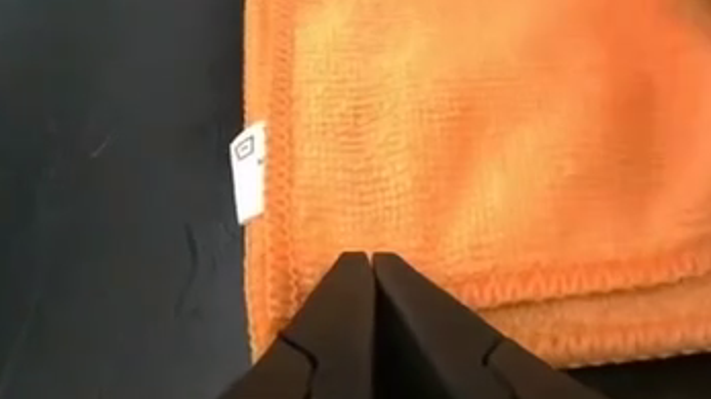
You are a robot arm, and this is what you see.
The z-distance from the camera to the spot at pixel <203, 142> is 5 inches.
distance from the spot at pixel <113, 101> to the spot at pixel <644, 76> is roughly 4 inches
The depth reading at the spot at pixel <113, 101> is 5 inches.
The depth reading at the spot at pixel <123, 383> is 4 inches.
